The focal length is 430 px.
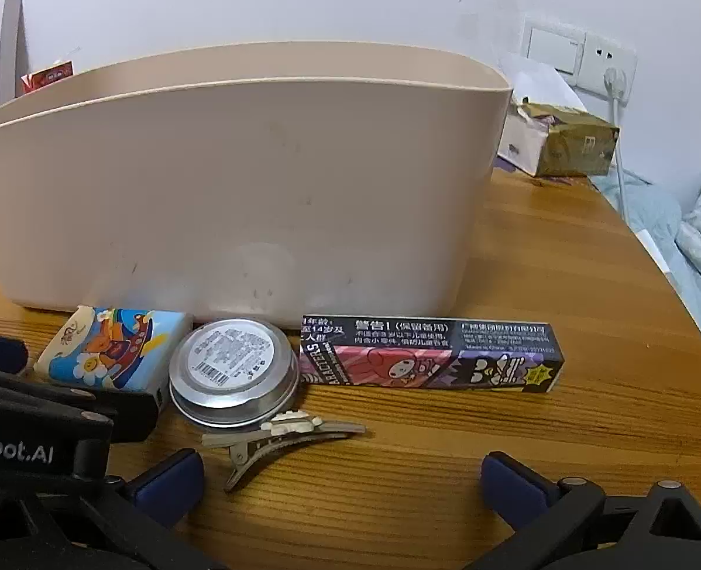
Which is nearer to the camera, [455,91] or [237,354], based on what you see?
[455,91]

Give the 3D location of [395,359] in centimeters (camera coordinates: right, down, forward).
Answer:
(1.7, 2.9, 16.7)

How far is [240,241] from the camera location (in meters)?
0.163

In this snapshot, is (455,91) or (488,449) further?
(488,449)

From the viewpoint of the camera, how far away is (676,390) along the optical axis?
183 millimetres

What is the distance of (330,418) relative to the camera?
166mm

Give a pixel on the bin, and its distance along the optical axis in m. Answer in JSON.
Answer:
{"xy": [235, 189], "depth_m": 0.148}

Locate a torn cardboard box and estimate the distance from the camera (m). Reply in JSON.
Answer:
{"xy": [563, 138], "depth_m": 0.388}

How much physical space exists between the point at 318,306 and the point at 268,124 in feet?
0.262

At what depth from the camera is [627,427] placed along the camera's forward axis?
164 millimetres

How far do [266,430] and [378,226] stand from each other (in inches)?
3.25

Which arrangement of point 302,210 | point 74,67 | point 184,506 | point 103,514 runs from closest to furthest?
point 103,514 < point 184,506 < point 302,210 < point 74,67

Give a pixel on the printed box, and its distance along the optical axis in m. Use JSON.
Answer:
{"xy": [432, 361], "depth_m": 0.167}

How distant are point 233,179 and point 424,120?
0.218ft

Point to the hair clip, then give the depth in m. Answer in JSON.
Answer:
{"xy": [282, 440], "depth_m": 0.145}

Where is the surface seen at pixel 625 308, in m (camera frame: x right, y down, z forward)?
(0.175, 0.009, 0.239)

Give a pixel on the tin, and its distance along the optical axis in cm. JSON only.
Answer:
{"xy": [232, 369], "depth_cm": 15.9}

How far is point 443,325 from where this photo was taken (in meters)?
0.180

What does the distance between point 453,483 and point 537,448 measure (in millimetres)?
41

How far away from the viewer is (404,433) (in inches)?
6.38

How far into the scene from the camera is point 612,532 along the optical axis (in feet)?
0.233

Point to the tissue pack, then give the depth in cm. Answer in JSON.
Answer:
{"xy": [113, 355], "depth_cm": 16.0}

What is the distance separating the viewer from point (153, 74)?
0.304 m
